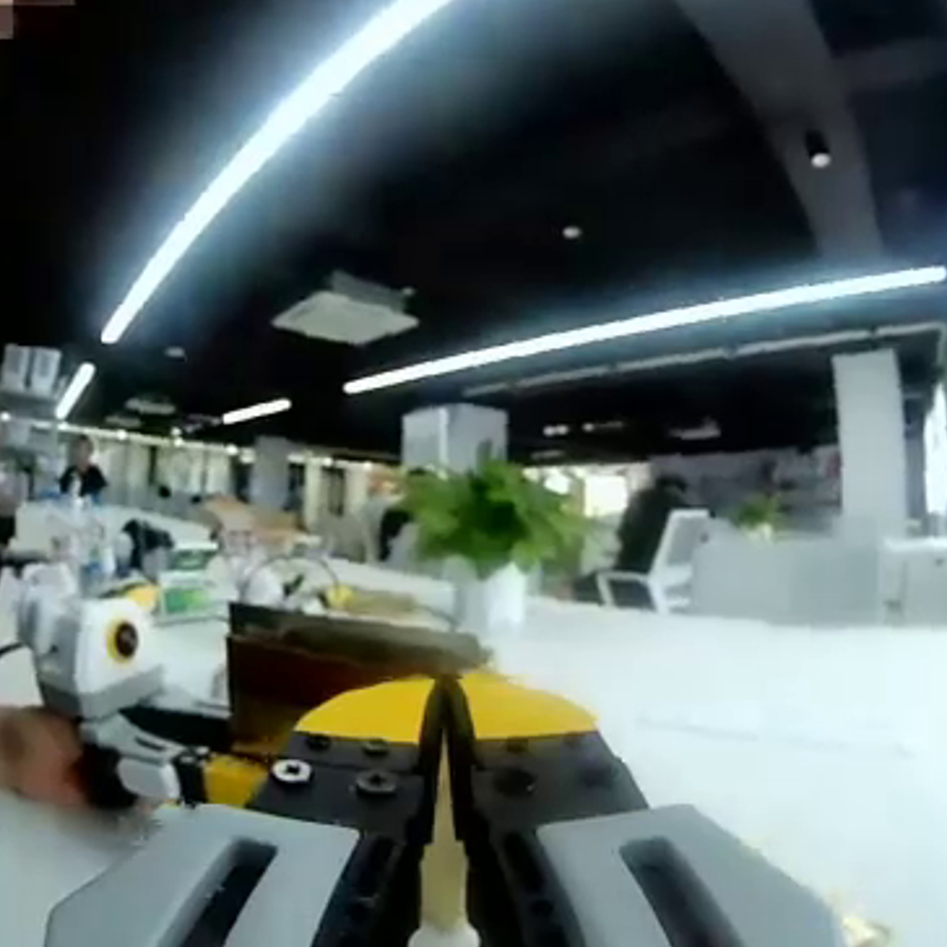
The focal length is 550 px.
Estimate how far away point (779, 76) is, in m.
1.822
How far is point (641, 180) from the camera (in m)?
2.768
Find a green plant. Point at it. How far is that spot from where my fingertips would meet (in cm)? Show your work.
Where the fingertips would meet: at (482, 655), depth ≈ 12.8 cm
Green plant: at (487, 519), depth ≈ 97.2 cm
Ahead = object depth − fingertip depth = 97.2 − 12.8 = 84.4 cm
Right of the fingertips ≈ 8.0 cm
Down from the fingertips ≈ 10.2 cm
Straight-line distance = √(ahead² + right² + down²) = √(84.4² + 8.0² + 10.2²) = 85.4 cm
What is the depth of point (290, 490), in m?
5.293
